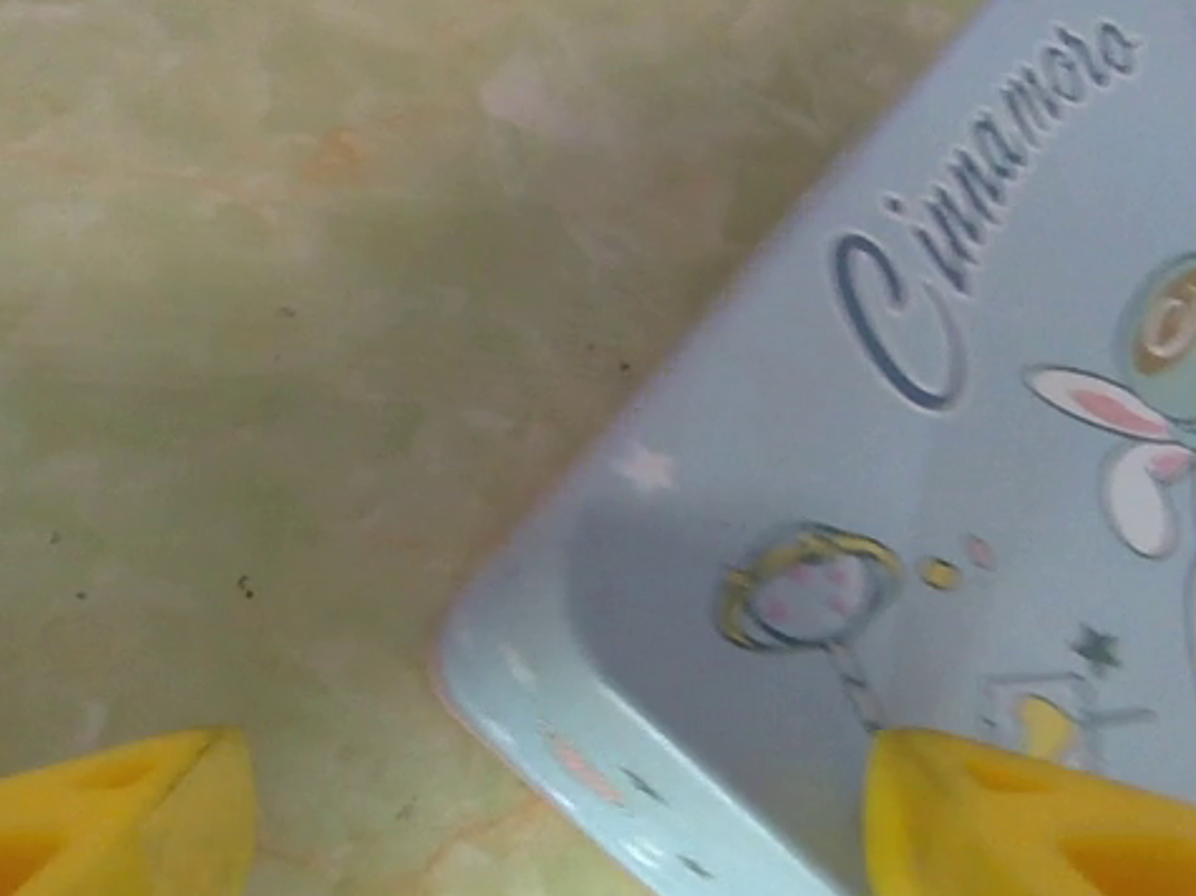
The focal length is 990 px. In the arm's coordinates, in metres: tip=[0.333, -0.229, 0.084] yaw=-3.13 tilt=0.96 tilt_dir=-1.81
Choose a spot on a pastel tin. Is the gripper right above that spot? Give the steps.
Pastel tin: pixel (998, 436)
Going straight down, the gripper lands at: (555, 716)
Error right in the picture ≈ 0.053 m
Error up in the picture ≈ 0.034 m
Picture right, in the arm's axes = (cos(yaw), sin(yaw)) = (cos(-3.13), sin(-3.13)) = (-1.000, -0.012)
Picture up, in the arm's axes = (-sin(yaw), cos(yaw)) = (0.012, -1.000)
Move = error right · picture right + error up · picture up = 0.053 · (-1.000, -0.012) + 0.034 · (0.012, -1.000) = (-0.053, -0.035) m
Goal = tip + move = (0.333, -0.229) + (-0.053, -0.035) = (0.280, -0.264) m
Length of the move = √((-0.053)² + (-0.035)²) = 0.064 m
Lined up (within 0.02 m)? 0.064 ≥ 0.02, so no
